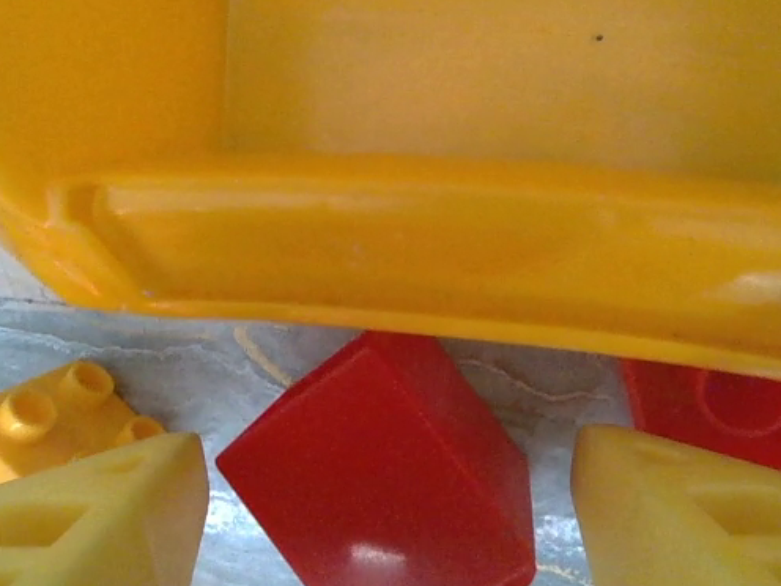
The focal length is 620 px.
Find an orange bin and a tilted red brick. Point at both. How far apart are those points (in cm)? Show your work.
Orange bin: at (476, 243), depth: about 7.0 cm
Tilted red brick: at (367, 452), depth: about 8.8 cm
Difference in the image plane: about 3.3 cm
Depth difference = 8.8 - 7.0 = 1.8 cm
Total distance = sqrt(difference in the image plane^2 + depth difference^2) = sqrt(3.3^2 + 1.8^2) = 3.8 cm
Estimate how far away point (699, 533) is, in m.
0.061
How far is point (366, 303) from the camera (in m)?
0.079
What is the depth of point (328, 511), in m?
0.090
